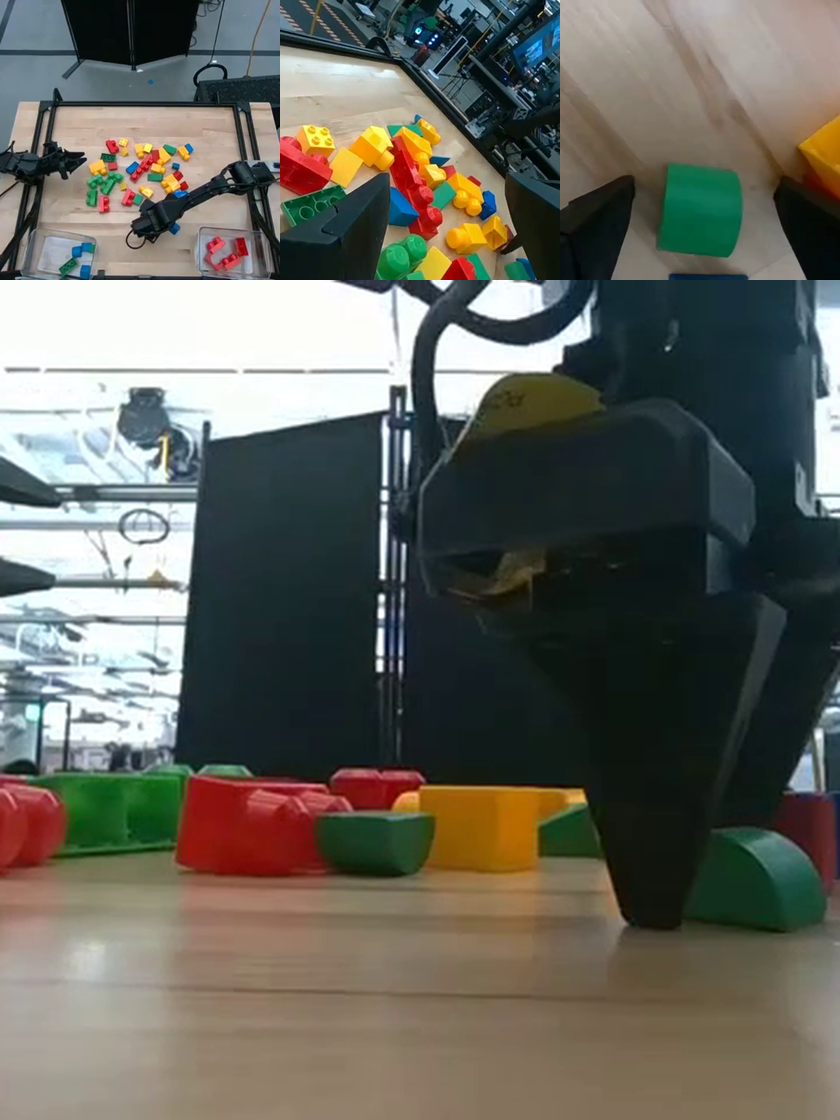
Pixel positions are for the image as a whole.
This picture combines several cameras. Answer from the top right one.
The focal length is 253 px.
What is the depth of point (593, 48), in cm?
8.9
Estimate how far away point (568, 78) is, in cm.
9.1
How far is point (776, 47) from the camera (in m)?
0.10
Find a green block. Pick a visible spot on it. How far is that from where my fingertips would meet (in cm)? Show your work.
Where the fingertips would meet: at (706, 184), depth ~ 10.9 cm
Green block: at (701, 209), depth ~ 8.9 cm
Forward = object depth - fingertip depth = 8.9 - 10.9 = -2.0 cm
Right of the fingertips ~ -0.4 cm
Down from the fingertips ~ 0.6 cm
Straight-line distance = sqrt(forward**2 + right**2 + down**2) = sqrt((-2.0)**2 + (-0.4)**2 + 0.6**2) = 2.1 cm
